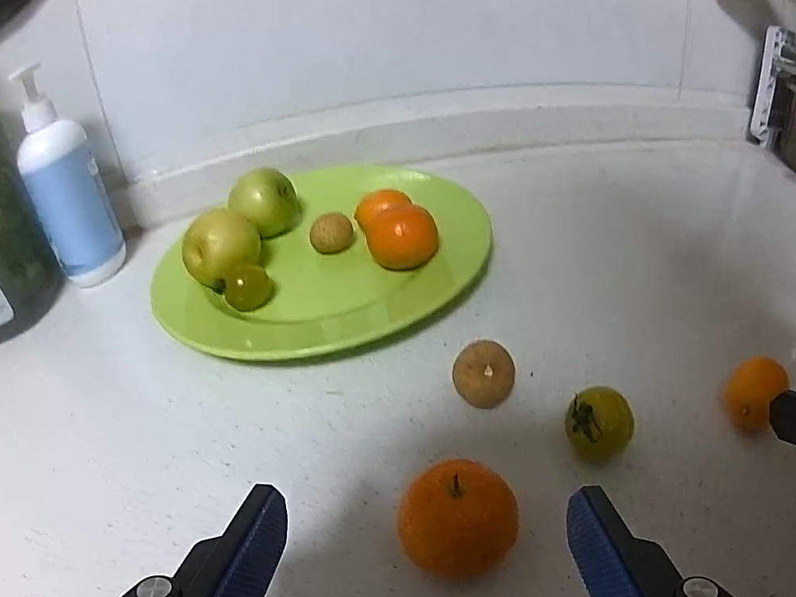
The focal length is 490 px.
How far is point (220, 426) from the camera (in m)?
0.220
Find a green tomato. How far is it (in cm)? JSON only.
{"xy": [598, 423], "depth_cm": 18.1}
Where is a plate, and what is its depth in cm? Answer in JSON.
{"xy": [456, 279], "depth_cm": 25.8}
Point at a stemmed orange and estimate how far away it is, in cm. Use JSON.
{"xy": [459, 518], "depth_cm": 14.7}
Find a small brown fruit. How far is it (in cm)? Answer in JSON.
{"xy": [484, 374], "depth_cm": 20.5}
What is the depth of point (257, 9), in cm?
30.2
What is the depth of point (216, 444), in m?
0.213
